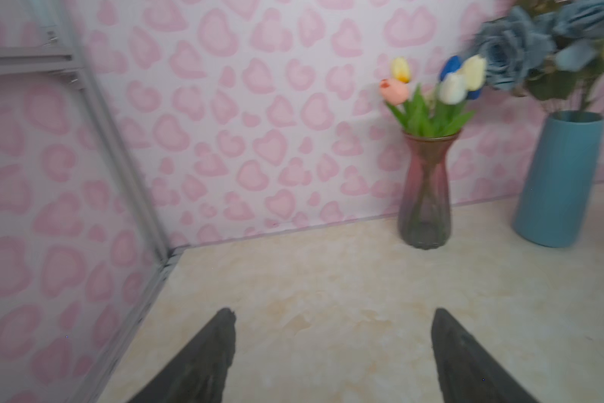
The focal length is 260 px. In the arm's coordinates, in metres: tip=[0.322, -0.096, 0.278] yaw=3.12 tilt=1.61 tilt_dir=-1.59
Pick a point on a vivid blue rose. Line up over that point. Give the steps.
Vivid blue rose: pixel (513, 41)
Where the gripper would land: below the image
Error right in the image ≈ 0.270 m
Error up in the image ≈ 0.330 m
Image right, in the arm's axes = (cos(yaw), sin(yaw)) = (cos(3.12), sin(3.12)) = (-1.000, 0.022)
Image up, in the arm's axes = (-sin(yaw), cos(yaw)) = (-0.022, -1.000)
Move = error right × image right + error up × image up = 0.270 × (-1.000, 0.022) + 0.330 × (-0.022, -1.000) = (-0.277, -0.324) m
Goal = tip + move = (0.322, -0.096) + (-0.277, -0.324) = (0.045, -0.420) m
Length of the move = √((-0.277)² + (-0.324)²) = 0.426 m
Lined up to begin with (within 0.02 m)? 0.426 ≥ 0.02, so no
